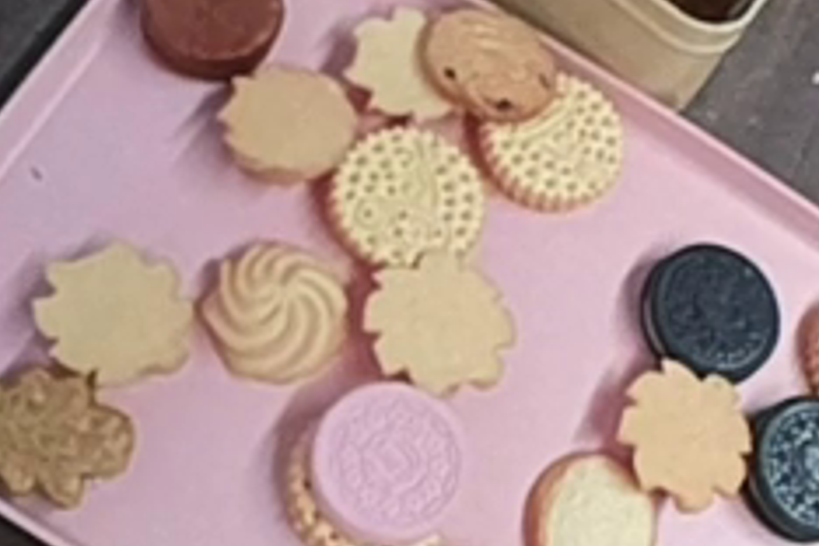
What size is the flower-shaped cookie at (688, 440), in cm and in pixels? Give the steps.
Real span ≈ 4.2 cm
Endpoints: (659, 369), (713, 498)
Apparent span = √((713 − 659)² + (498 − 369)²) = 140 px
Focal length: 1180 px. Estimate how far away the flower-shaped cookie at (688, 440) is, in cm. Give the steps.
Distance = focal length × real span / apparent span = 1180 × 4.2 / 140 = 35.4 cm
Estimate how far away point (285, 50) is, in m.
0.37
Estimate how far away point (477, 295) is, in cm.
33.7
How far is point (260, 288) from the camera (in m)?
0.34
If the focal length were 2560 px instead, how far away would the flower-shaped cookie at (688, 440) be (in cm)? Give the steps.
Distance = focal length × real span / apparent span = 2560 × 4.2 / 140 = 76.8 cm
